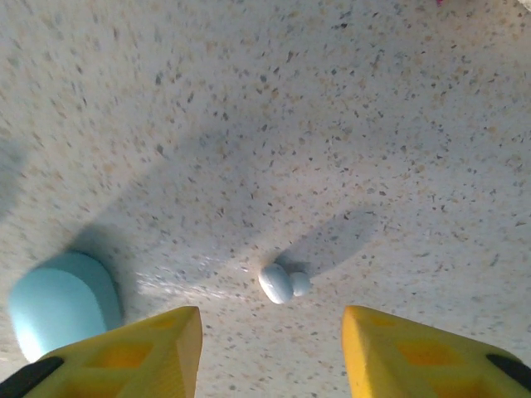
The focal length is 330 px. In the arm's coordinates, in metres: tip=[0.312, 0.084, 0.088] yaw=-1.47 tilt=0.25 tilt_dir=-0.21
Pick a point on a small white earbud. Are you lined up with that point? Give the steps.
Small white earbud: pixel (280, 286)
Where the gripper would land: (258, 236)
Gap right in the picture ≈ 0.010 m
Gap up in the picture ≈ -0.022 m
Picture right, in the arm's axes = (cos(yaw), sin(yaw)) = (cos(-1.47), sin(-1.47)) = (0.101, -0.995)
Picture up, in the arm's axes = (-sin(yaw), cos(yaw)) = (0.995, 0.101)
Move = gap right × picture right + gap up × picture up = 0.010 × (0.101, -0.995) + (-0.022) × (0.995, 0.101) = (-0.021, -0.012) m
New position = tip + move = (0.312, 0.084) + (-0.021, -0.012) = (0.291, 0.072) m
Distance to move = √((-0.021)² + (-0.012)²) = 0.024 m
Lined up (within 0.02 m)? 0.024 ≥ 0.02, so no
